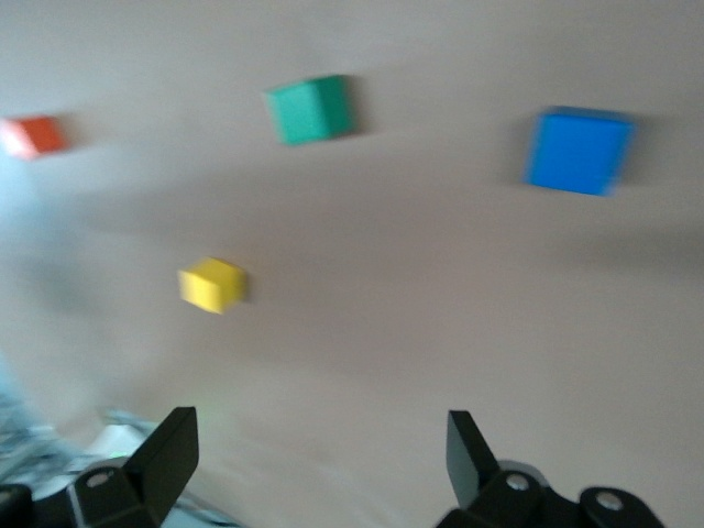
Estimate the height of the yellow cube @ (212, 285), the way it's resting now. approx. 0.052 metres
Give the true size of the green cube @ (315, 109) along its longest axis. approx. 0.069 metres
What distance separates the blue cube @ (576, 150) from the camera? approx. 0.280 metres
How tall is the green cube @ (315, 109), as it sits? approx. 0.050 metres
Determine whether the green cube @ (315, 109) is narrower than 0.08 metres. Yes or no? yes
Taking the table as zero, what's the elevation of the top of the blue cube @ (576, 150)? approx. 0.047 metres
